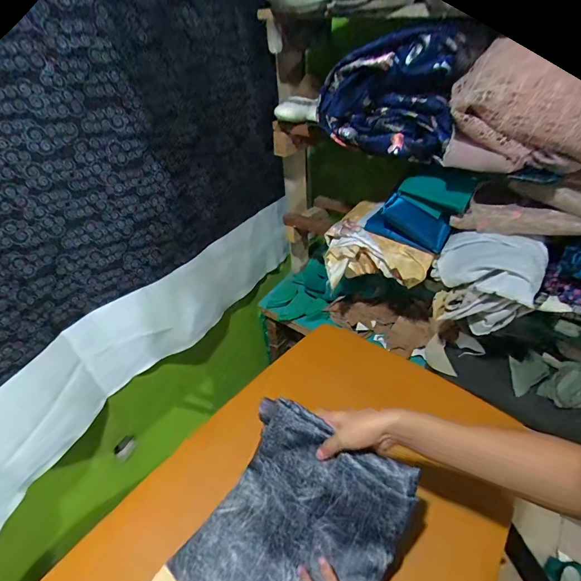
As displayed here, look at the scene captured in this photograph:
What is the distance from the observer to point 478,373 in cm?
82.2

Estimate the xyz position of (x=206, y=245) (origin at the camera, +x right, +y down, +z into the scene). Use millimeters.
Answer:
(-209, -113, 856)

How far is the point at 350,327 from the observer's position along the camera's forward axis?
0.953 meters

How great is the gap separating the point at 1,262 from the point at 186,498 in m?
0.546

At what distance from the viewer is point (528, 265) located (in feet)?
1.973

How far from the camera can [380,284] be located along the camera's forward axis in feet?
3.400

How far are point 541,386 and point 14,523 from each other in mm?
1231

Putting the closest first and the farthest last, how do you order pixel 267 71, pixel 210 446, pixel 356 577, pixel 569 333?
pixel 356 577, pixel 210 446, pixel 267 71, pixel 569 333

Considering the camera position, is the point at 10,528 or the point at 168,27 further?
the point at 10,528

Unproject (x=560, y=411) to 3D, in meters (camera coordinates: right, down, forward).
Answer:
(0.586, 0.262, 0.748)

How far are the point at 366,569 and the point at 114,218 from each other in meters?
0.684

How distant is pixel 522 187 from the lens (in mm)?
607

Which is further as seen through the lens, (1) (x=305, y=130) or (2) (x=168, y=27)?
(1) (x=305, y=130)

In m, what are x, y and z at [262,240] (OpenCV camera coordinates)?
(-0.087, -0.157, 1.083)

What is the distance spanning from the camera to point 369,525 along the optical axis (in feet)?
1.395

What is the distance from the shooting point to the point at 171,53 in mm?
641

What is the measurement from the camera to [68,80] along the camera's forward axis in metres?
0.525

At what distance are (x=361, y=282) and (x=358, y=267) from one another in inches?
10.05

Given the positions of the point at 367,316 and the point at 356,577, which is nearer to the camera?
the point at 356,577

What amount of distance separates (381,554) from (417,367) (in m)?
0.379

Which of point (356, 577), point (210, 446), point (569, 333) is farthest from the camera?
point (569, 333)

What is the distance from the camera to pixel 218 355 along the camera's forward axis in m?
1.140

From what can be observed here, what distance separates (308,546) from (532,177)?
0.671 m
